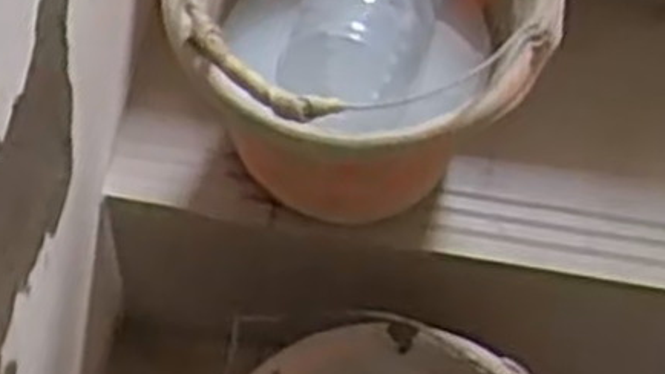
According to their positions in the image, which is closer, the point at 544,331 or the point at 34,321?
the point at 34,321

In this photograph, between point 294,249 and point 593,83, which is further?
point 593,83

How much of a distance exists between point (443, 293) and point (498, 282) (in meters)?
0.040

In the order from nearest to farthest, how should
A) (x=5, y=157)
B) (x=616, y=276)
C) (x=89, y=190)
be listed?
(x=5, y=157) → (x=89, y=190) → (x=616, y=276)

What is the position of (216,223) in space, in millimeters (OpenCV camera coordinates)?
(-82, 25, 857)

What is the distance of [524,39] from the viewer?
2.437 ft

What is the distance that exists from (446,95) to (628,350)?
1.010 feet

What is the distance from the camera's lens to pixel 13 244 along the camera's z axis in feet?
2.155

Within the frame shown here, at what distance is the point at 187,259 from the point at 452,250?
0.619 ft

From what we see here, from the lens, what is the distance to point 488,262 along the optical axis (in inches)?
34.83

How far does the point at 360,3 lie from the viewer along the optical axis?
2.499ft

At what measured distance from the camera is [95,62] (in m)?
0.784

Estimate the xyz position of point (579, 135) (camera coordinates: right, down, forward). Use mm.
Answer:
(194, -41, 974)

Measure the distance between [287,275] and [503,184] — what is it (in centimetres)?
16.7

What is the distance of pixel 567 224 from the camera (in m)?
0.884

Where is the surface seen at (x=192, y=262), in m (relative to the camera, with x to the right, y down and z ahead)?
(-0.100, 0.054, 0.868)

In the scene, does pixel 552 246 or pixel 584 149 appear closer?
pixel 552 246

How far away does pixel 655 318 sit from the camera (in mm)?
931

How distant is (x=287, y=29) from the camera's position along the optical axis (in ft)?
2.521

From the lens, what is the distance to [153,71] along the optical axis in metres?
0.894

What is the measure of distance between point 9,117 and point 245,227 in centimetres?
28.2

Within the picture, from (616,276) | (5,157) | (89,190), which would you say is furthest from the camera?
(616,276)

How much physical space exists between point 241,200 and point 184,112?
8.5cm
